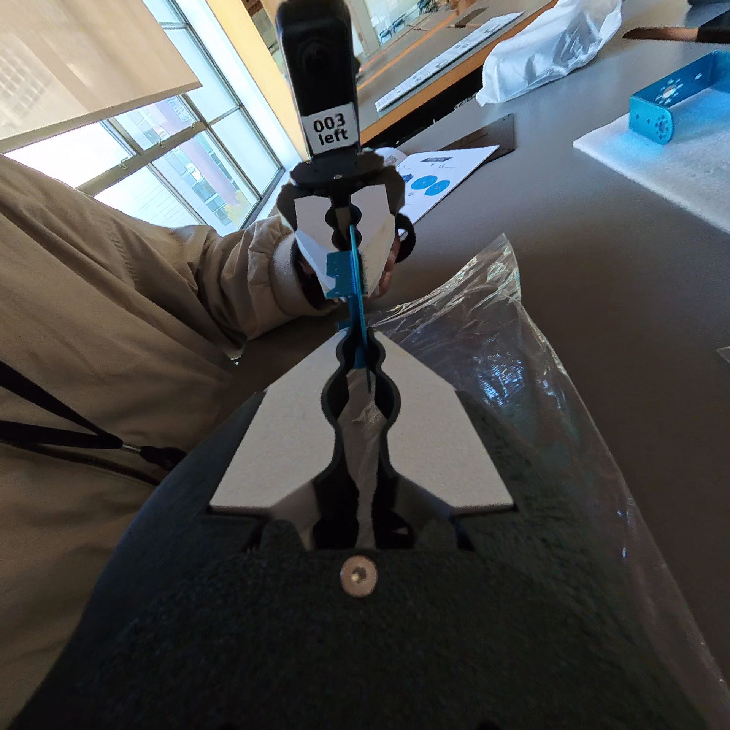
Q: Would you say pixel [333, 37] sits under 10 centimeters away from the camera?
A: no
Q: The white foam sheet located at [651, 165] or the printed sheet located at [442, 173], which one's closer?
A: the white foam sheet
Q: whether pixel [281, 380] is farther from the viewer than pixel [654, 10]
A: no
Q: Estimate the camera's range to pixel [141, 453].
A: 28.2 centimeters
Q: What distance is pixel [605, 331] from the camera at?
A: 18.1 centimeters
Q: Say which is more distant from the camera: pixel [445, 269] or pixel [446, 176].
A: pixel [446, 176]
Q: Any idea how far the white foam sheet located at [651, 165] is from pixel [333, 37]?
A: 25.0 centimeters
Q: how far is the printed sheet located at [442, 173] from pixel [446, 176] in real life
A: 1.6 centimeters
